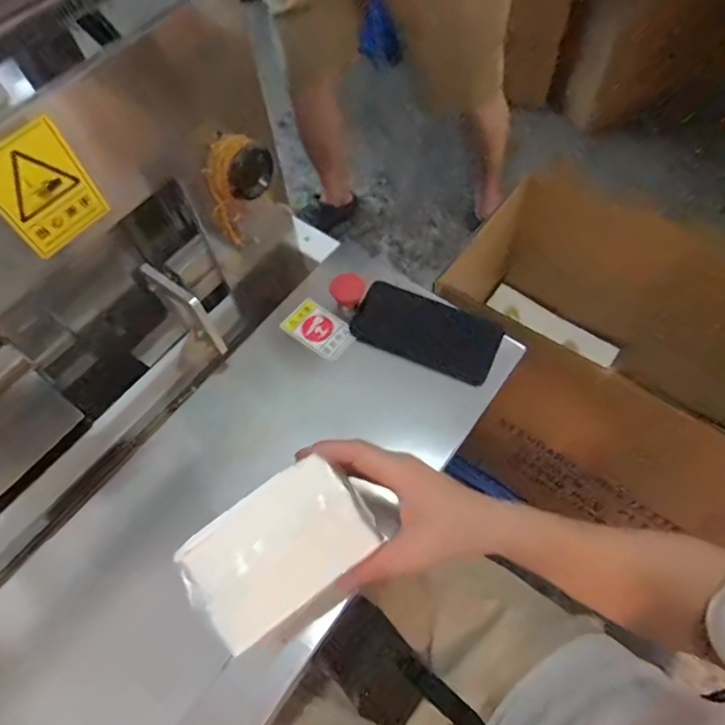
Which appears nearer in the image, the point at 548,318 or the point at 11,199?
the point at 11,199

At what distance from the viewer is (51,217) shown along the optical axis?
34.5 centimetres

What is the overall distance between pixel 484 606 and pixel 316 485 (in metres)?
0.405

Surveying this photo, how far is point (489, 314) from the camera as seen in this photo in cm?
61.1

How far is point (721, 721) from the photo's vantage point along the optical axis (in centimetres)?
31.6

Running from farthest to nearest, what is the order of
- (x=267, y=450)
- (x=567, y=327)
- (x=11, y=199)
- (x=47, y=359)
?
1. (x=567, y=327)
2. (x=267, y=450)
3. (x=47, y=359)
4. (x=11, y=199)

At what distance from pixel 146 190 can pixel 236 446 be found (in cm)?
36.8

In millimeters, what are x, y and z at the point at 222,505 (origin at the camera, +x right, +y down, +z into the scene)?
(-201, 205, 719)

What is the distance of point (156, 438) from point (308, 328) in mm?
296

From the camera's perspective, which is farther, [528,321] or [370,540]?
[528,321]

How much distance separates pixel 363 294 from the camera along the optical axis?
569 millimetres

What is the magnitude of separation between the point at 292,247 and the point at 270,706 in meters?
0.481

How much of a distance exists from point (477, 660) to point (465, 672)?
0.82 inches

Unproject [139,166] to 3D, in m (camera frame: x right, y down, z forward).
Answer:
(-0.289, -0.253, 0.649)

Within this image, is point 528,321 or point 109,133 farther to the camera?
point 528,321

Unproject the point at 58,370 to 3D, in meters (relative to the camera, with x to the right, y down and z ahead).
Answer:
(-0.351, 0.009, 0.579)

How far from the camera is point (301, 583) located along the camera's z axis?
332mm

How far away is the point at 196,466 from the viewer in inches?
28.11

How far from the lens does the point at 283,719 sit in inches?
22.67

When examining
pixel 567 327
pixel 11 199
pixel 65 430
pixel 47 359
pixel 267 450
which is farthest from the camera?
pixel 567 327

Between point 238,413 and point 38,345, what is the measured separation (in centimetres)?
25.8

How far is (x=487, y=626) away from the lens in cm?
62.5

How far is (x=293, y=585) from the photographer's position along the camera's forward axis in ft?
1.084
